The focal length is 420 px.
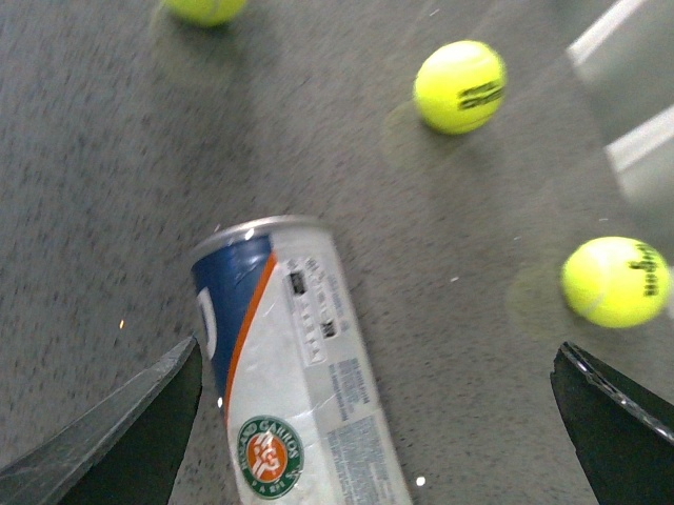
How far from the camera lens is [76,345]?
205 millimetres

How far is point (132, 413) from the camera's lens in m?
0.072

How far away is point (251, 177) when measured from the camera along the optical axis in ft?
0.913

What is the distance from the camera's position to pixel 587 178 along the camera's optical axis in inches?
16.50

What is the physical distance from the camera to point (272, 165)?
11.35 inches

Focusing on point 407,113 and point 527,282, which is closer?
point 527,282

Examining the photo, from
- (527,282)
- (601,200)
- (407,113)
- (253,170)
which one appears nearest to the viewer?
(253,170)

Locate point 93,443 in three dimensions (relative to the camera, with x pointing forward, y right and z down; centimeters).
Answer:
(6.5, -3.8, 2.9)

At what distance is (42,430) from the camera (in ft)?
0.619

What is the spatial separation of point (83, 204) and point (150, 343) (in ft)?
0.285

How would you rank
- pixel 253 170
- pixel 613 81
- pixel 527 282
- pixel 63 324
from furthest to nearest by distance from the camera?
pixel 613 81
pixel 527 282
pixel 253 170
pixel 63 324

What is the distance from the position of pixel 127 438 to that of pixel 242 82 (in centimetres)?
28.4

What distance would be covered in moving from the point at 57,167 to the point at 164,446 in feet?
0.697

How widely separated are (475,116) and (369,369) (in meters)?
0.234

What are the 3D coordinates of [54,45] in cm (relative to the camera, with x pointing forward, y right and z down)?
(25.8, -17.6, -13.2)

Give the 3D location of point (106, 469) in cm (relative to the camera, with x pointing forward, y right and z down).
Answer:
(6.6, -3.6, 3.4)

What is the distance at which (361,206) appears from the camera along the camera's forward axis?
0.307 m

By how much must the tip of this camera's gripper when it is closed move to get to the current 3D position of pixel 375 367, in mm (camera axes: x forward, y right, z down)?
(163, 16, 47)

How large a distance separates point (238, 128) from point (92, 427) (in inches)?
9.87

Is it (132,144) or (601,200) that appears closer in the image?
(132,144)

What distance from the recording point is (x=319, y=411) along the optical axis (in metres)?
0.170

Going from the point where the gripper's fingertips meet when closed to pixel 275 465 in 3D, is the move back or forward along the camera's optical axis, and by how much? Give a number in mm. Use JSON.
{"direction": "forward", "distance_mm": 63}

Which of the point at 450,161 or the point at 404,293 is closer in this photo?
the point at 404,293

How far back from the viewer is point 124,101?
0.263 meters

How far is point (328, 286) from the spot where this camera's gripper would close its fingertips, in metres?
0.099

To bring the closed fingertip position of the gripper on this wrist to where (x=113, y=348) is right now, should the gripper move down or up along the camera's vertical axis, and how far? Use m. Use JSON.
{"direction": "down", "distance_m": 0.024}

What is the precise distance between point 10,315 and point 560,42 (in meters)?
0.605
